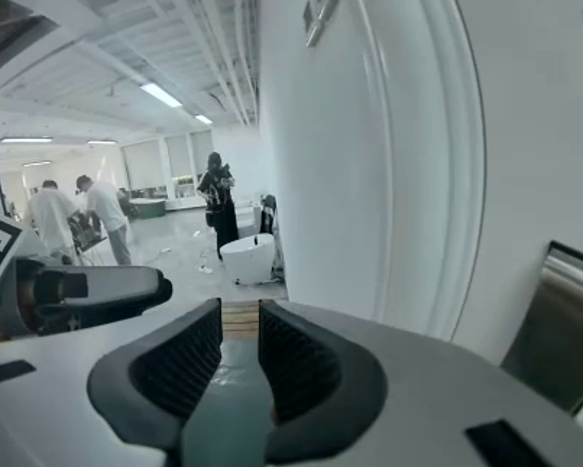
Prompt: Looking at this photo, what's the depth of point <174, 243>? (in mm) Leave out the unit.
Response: 3864

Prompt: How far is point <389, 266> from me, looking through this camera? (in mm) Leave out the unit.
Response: 271

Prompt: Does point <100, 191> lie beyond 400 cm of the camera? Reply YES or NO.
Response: NO

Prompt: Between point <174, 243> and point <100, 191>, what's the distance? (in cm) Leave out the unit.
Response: 198.2

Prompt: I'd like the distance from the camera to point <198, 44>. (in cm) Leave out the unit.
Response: 125.7

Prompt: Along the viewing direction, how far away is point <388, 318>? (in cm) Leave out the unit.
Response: 28.8

